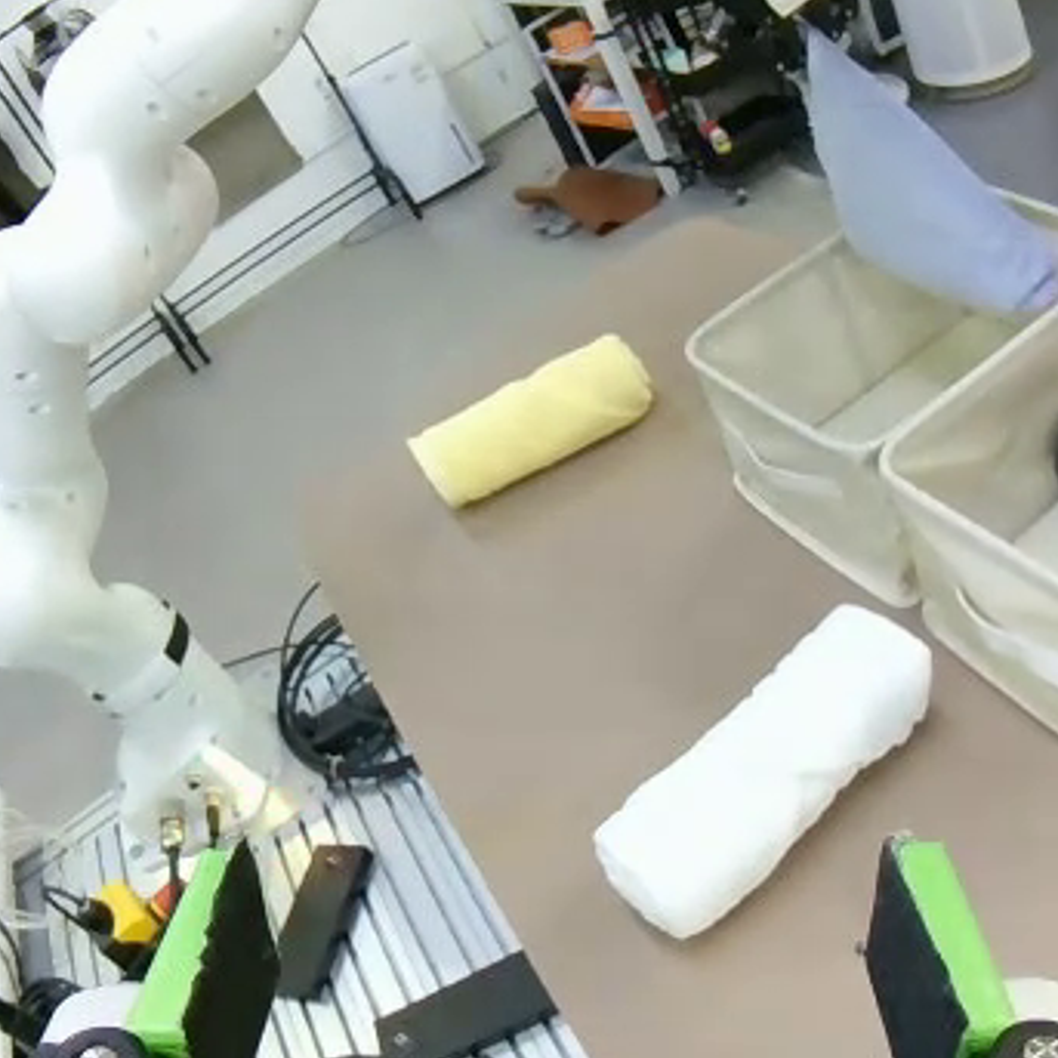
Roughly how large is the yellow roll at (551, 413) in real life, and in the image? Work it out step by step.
True size: about 21.1 cm
Opposite edges: (427, 476), (642, 368)
Size in the image = sqrt((642 - 427)^2 + (476 - 368)^2) = 241 px
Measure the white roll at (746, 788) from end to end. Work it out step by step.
True size: about 21.7 cm
Opposite edges: (632, 903), (903, 632)
Size in the image = sqrt((903 - 632)^2 + (903 - 632)^2) = 383 px
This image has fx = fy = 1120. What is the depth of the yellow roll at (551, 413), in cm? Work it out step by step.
Depth = focal length * true size / size in the image = 1120 * 21.1 / 241 = 98.1 cm
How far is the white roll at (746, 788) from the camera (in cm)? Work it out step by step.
Depth = focal length * true size / size in the image = 1120 * 21.7 / 383 = 63.5 cm
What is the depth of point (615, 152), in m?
3.576
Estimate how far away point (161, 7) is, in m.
0.604
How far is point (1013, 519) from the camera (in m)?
0.717
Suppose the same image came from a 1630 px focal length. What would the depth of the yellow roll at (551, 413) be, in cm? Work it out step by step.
Depth = focal length * true size / size in the image = 1630 * 21.1 / 241 = 142.7 cm
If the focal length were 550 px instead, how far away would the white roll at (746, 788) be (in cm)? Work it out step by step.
Depth = focal length * true size / size in the image = 550 * 21.7 / 383 = 31.2 cm
